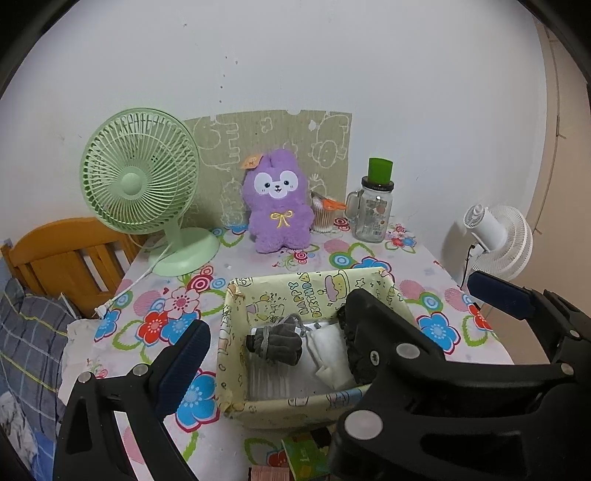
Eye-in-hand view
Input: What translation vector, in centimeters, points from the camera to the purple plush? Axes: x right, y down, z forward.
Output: (-4.5, -14.3, 44.4)
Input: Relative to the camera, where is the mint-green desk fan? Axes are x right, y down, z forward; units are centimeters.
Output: (-22.5, -13.9, 24.5)
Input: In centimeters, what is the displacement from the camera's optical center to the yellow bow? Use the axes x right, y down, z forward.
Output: (-4.4, -8.4, 44.5)
